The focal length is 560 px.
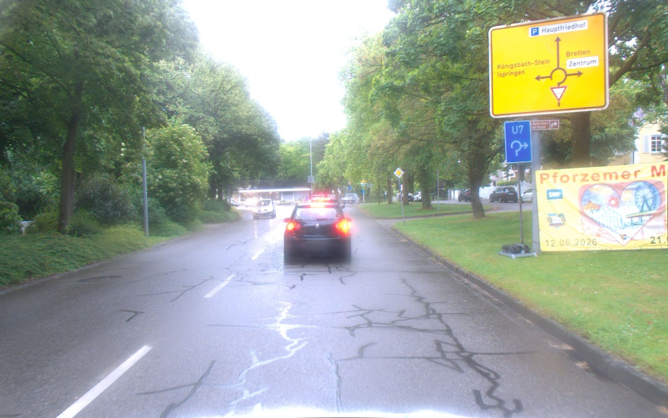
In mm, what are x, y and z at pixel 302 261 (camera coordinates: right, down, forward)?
(-949, 1359, 14257)

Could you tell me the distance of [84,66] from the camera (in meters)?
16.8

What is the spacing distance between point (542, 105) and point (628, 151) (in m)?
54.5

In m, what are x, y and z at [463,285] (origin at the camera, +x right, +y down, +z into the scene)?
(2.24, 1.38, 10.14)

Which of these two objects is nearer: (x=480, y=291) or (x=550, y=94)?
(x=480, y=291)

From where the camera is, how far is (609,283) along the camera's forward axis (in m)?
8.36

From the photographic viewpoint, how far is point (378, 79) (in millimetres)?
19688

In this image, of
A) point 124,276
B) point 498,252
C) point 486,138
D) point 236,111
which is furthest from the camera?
point 236,111

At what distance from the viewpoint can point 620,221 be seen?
12.3 m

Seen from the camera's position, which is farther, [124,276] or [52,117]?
[52,117]

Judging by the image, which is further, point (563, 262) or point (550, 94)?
point (550, 94)

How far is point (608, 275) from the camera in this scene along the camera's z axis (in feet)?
29.6

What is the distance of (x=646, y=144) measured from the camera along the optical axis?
59336mm

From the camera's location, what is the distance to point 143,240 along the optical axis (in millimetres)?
21181

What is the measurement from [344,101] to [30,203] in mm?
29006

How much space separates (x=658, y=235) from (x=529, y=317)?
616cm

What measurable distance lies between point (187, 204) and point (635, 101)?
2109 cm

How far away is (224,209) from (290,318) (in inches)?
1421

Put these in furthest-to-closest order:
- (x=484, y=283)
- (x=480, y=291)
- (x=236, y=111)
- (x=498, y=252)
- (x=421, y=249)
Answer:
1. (x=236, y=111)
2. (x=421, y=249)
3. (x=498, y=252)
4. (x=484, y=283)
5. (x=480, y=291)

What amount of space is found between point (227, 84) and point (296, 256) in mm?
30068

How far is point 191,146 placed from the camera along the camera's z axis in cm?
2901

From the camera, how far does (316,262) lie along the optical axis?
13.9m

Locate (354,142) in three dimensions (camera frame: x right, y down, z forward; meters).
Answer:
(1.48, -5.92, 55.12)
